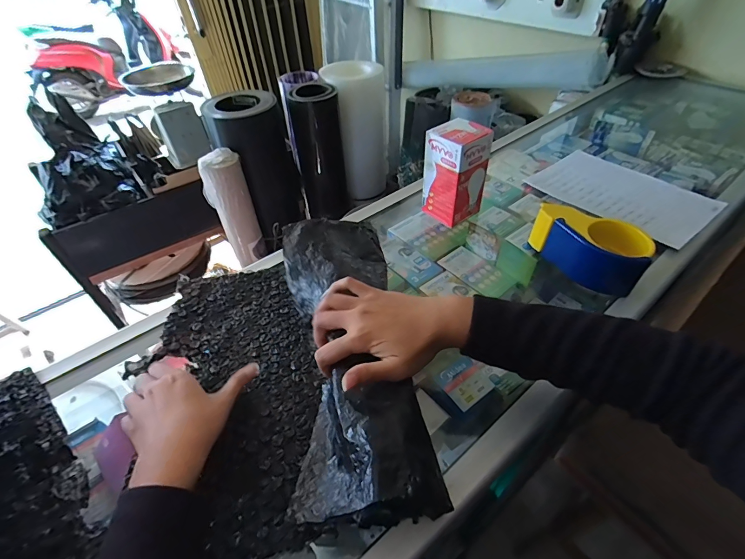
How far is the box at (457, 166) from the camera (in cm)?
54.4
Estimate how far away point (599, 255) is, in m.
0.446
